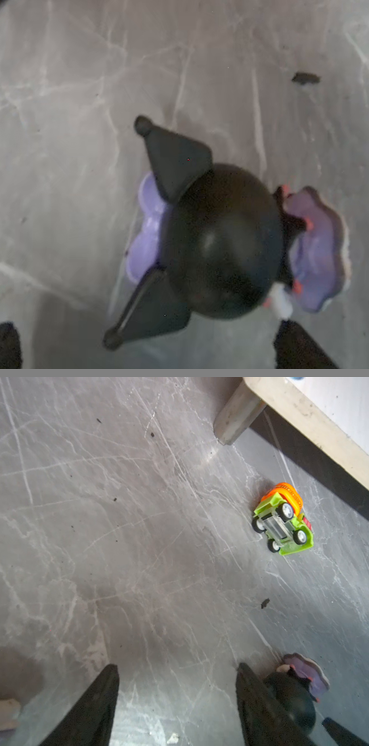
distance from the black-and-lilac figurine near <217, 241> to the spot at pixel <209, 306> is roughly 1.6 cm
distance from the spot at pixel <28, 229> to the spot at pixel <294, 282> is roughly 7.6 cm
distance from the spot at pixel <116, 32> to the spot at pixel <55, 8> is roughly 2.0 cm
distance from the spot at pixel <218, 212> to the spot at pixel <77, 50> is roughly 6.3 cm
